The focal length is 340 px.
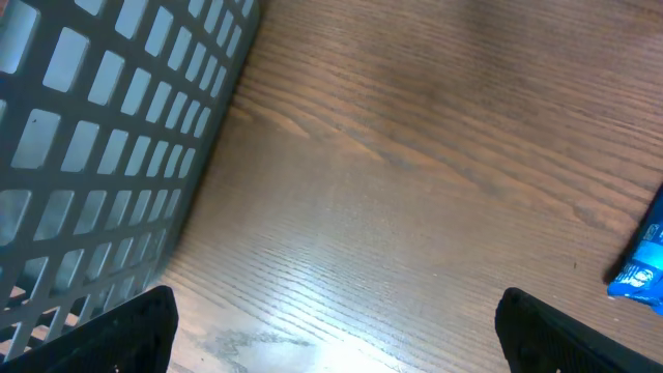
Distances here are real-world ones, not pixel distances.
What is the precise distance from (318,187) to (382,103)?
9.9 cm

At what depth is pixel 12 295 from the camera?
0.181m

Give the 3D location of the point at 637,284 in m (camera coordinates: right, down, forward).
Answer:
(0.242, 0.077, 0.265)

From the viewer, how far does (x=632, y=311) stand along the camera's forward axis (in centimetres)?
27.8

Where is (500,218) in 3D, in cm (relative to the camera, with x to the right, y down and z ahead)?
(14.7, 2.7, 29.6)

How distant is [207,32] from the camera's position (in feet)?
0.841

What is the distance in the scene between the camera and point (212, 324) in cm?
32.9

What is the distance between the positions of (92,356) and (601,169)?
0.358 meters

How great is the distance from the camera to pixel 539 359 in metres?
0.079

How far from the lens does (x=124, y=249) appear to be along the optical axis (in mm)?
257

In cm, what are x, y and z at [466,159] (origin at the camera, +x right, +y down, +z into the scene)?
(11.9, -2.6, 30.2)

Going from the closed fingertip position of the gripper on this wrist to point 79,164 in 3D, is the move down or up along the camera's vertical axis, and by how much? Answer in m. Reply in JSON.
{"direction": "up", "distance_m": 0.047}

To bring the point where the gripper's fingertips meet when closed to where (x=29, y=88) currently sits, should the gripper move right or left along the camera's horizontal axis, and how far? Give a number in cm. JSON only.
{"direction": "left", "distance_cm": 13.0}

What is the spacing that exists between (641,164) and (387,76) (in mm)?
229

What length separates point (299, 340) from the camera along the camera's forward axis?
0.316m

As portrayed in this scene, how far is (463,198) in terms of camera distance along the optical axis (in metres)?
0.301

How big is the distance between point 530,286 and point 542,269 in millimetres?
17

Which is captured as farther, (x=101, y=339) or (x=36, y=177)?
(x=36, y=177)

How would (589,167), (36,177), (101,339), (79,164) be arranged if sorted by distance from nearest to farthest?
(101,339) < (36,177) < (79,164) < (589,167)

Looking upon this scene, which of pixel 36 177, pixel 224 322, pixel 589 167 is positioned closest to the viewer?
pixel 36 177

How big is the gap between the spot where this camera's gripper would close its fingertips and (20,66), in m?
0.158

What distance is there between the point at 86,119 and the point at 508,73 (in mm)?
321

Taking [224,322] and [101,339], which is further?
[224,322]

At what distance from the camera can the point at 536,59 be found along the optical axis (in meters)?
0.298

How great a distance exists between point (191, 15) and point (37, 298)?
19.8cm

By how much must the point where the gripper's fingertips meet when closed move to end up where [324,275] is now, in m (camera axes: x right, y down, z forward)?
(-0.008, 0.048, 0.220)

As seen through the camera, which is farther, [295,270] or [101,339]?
[295,270]
